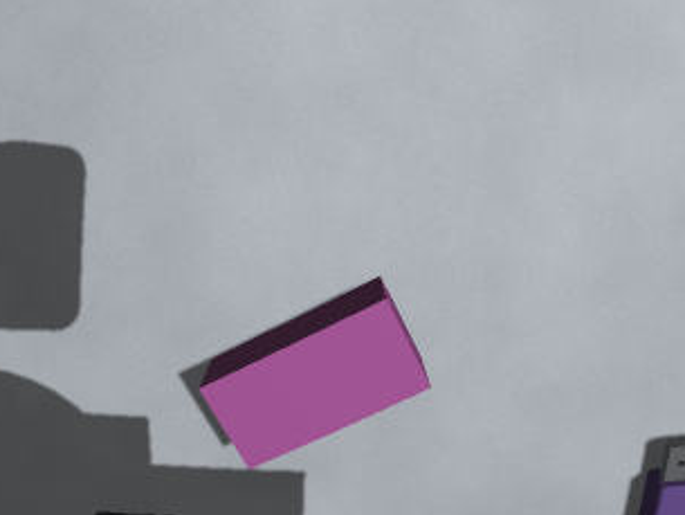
Between the surface at (466,466) and the block near (315,374), the lens is nearest to the block near (315,374).
The image puts the surface at (23,151) at a depth of 13.1 centimeters.
The plug near (677,511) has a depth from the camera of 14.3 centimeters.
The z-distance from the camera to the surface at (187,136) is 13.1 centimeters.
The camera is separated from the surface at (241,439) by 13.0 centimeters.
From the lens, the surface at (497,100) is about 13.1 centimeters away.
